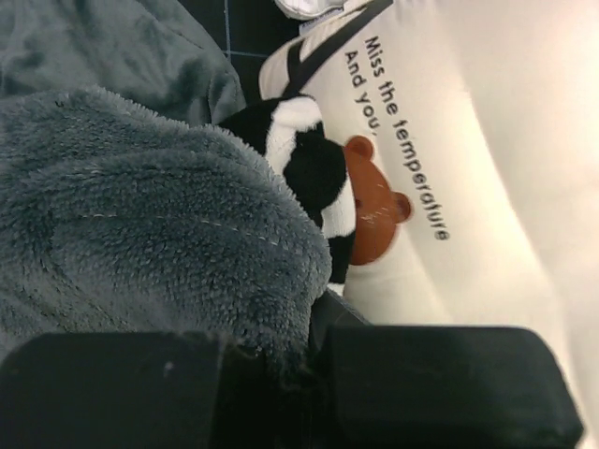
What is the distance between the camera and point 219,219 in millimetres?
93

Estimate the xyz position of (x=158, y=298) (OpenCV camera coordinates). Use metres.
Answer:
(-0.034, 0.017, 0.087)

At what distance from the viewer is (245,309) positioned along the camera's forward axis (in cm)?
8.2

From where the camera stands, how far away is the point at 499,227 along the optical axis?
0.825 ft

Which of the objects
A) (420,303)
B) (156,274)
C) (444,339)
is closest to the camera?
(444,339)

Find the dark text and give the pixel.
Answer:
(401, 140)

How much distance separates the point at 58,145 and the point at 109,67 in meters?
0.265

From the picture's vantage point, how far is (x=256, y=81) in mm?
361

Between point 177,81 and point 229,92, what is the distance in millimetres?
48

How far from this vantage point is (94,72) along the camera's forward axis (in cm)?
31.2

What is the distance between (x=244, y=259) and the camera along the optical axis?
8.9 centimetres

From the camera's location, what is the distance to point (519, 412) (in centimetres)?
3.0

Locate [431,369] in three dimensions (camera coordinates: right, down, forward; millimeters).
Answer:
(12, 13, 32)

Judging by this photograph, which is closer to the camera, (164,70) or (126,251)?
(126,251)

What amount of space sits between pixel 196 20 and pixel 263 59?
0.072 meters

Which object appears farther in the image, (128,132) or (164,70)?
(164,70)

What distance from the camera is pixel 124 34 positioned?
0.324 meters

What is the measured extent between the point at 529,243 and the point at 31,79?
39.8 cm
